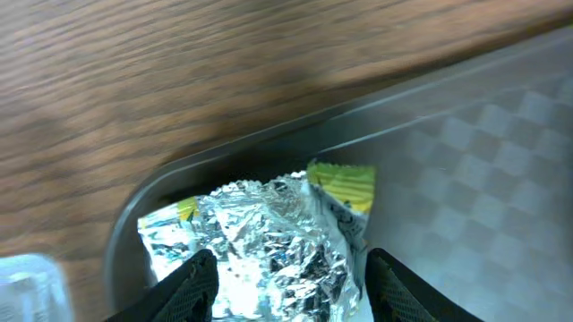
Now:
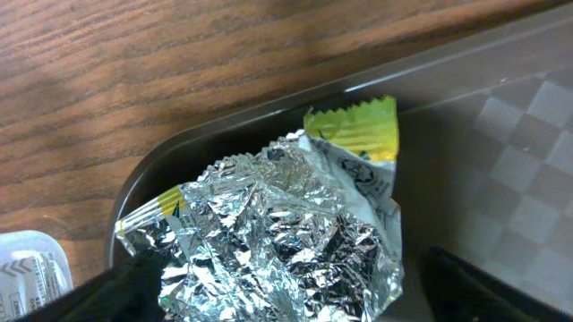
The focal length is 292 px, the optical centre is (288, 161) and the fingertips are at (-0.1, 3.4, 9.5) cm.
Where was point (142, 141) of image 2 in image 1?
[134, 171]
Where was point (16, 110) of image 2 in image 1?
[15, 146]
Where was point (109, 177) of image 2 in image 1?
[103, 203]
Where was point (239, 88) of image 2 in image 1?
[217, 125]
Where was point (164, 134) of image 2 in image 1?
[154, 164]
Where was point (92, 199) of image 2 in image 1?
[87, 224]
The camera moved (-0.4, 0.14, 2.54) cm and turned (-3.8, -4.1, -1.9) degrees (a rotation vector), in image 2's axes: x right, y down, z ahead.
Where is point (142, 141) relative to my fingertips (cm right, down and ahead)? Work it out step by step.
Match in image 1: (134, 171)
Lens distortion: small
With the camera's turn undone = (134, 171) rotated by (3.8, 4.1, 1.9) degrees = (160, 147)
Parallax in x = 160 - 142 = 18 px
Pixels from centre = 160 - 288 = -128 px
Depth = (focal length * move right - pixels from centre * move ahead) / parallax = (292 * (-0.4) - (-128) * 2.54) / 18 = (-116.8 - (-325.12)) / 18 = 208.32 / 18 = 11.6 cm
Right of the camera = (x - centre x) * depth / focal length = (142 - 288) * 11.6 / 292 = -5.8 cm
Down from the camera = (y - centre y) * depth / focal length = (141 - 161) * 11.6 / 292 = -0.8 cm
From the fingertips = (right, down, depth) - fingertips = (-5.8, -0.8, 11.6) - (-0.1, 3.4, 9.5) = (-5.7, -4.2, 2.1) cm
Between the fingers? no
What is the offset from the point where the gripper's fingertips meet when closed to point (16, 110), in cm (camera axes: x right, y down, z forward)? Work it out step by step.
Match in image 1: (15, 146)
Lens distortion: small
With the camera's turn undone = (15, 146) rotated by (3.8, 4.1, 1.9) degrees = (51, 120)
Parallax in x = 51 - 16 = 35 px
Pixels from centre = 51 - 288 = -237 px
Depth = (focal length * move right - pixels from centre * move ahead) / parallax = (292 * (-0.4) - (-237) * 2.54) / 35 = (-116.8 - (-601.98)) / 35 = 485.18 / 35 = 13.9 cm
Right of the camera ~ -13.1 cm
Down from the camera ~ -2.5 cm
From the fingertips = (right, down, depth) - fingertips = (-13.1, -2.5, 13.9) - (-0.1, 3.4, 9.5) = (-13.0, -5.9, 4.4) cm
Between the fingers? no
